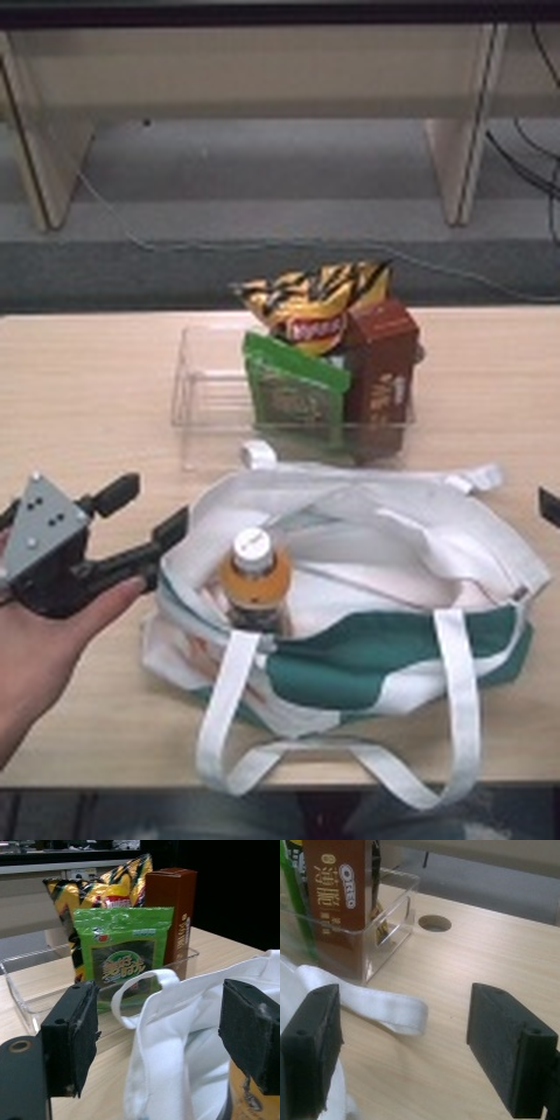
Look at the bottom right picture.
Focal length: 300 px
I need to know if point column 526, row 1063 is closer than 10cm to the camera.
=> Yes.
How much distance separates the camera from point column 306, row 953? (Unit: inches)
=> 12.9
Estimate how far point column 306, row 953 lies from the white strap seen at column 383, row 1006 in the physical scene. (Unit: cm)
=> 16.5
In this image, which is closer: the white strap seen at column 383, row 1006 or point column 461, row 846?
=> white strap seen at column 383, row 1006
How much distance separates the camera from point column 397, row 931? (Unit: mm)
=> 378
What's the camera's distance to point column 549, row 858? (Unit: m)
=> 1.473
